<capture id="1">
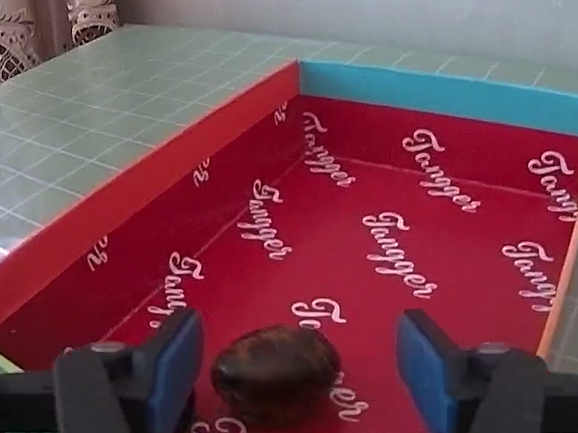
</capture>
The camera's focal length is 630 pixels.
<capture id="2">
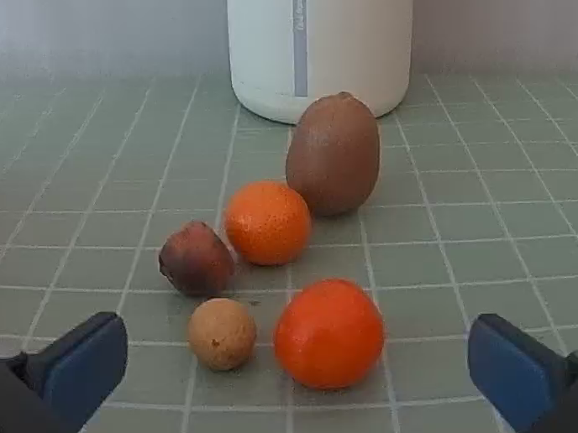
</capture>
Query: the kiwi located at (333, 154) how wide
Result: 45 mm
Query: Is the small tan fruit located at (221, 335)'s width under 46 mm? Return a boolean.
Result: true
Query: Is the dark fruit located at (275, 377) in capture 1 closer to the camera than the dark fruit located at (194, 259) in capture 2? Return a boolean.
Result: true
